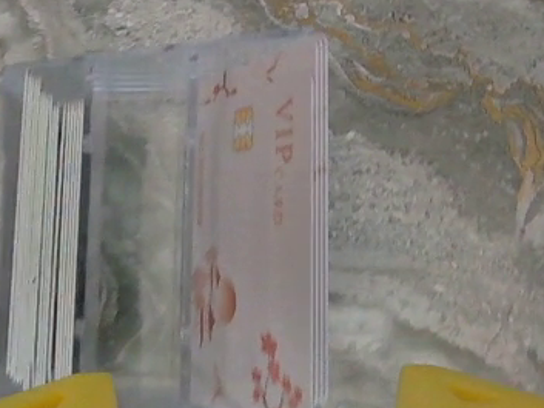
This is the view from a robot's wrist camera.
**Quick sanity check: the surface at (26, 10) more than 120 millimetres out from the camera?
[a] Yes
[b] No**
[a] Yes

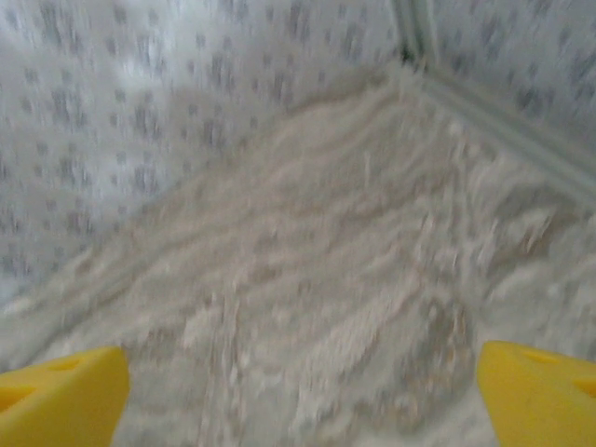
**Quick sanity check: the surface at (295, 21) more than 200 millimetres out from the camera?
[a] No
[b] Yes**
[b] Yes

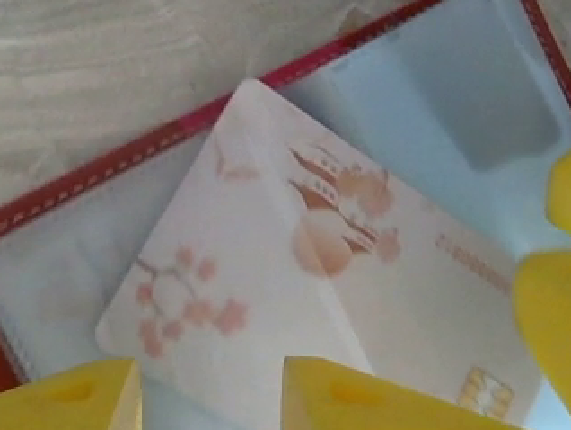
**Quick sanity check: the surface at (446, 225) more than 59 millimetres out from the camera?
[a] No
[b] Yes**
[b] Yes

